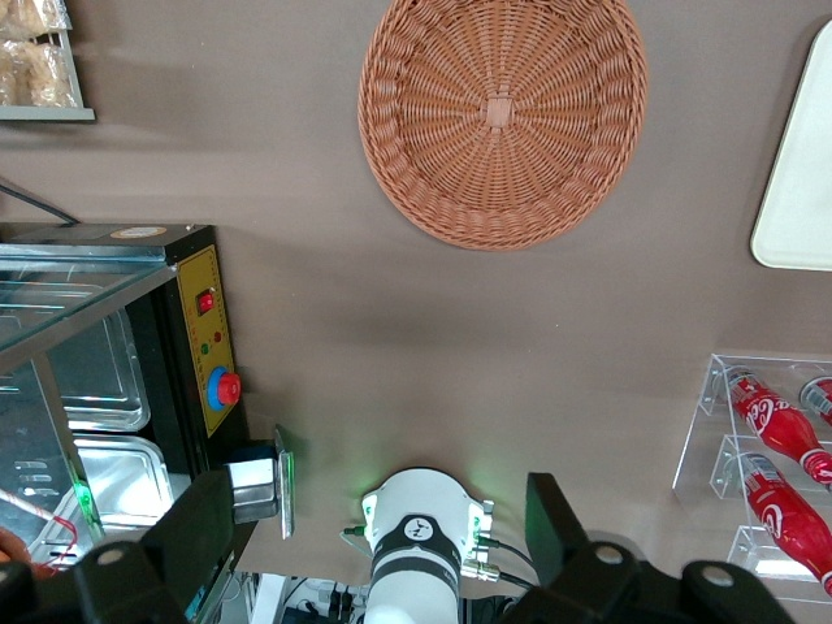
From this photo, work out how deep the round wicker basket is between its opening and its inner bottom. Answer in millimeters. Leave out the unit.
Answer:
45
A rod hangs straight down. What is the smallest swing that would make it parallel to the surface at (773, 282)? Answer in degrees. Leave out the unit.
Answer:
90
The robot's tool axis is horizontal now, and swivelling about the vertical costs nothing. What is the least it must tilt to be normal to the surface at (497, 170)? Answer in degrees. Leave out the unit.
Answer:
87
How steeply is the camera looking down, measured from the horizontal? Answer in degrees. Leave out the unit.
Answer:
68
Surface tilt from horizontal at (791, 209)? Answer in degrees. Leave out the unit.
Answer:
1
